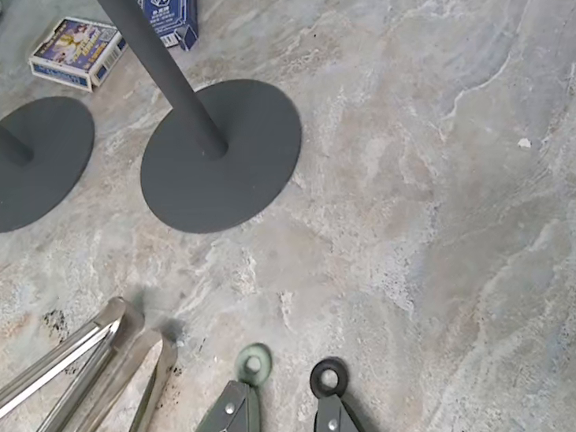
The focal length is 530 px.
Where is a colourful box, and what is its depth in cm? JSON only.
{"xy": [82, 47], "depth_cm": 54.2}
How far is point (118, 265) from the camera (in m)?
0.412
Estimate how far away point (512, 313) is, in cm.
32.1
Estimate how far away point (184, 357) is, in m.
0.360
